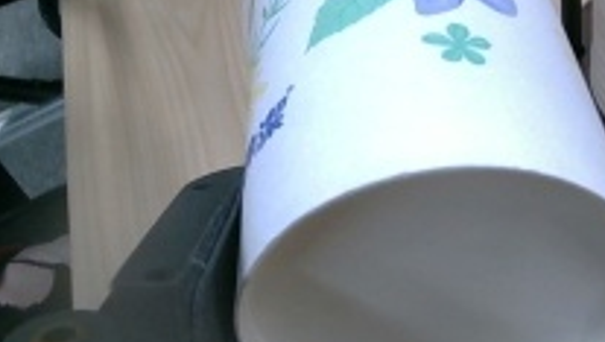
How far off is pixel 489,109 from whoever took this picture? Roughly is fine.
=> 61 millimeters
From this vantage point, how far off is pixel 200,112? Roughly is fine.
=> 279 millimeters
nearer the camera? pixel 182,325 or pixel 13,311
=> pixel 182,325
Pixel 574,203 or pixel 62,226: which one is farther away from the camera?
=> pixel 62,226
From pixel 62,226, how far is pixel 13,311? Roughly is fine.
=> 147 millimeters
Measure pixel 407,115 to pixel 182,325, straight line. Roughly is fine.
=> 29 millimeters
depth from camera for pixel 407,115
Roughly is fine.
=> 61 millimeters
